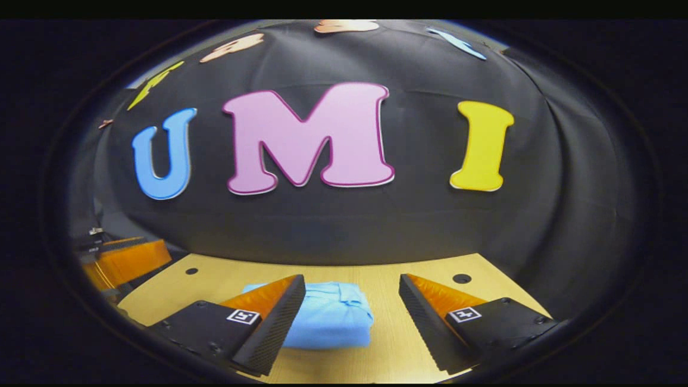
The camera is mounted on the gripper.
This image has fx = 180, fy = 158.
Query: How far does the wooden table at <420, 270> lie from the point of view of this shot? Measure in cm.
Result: 47.1 centimeters or so.
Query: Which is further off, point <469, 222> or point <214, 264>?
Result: Looks like point <214, 264>.
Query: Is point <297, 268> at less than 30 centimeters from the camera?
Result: No.
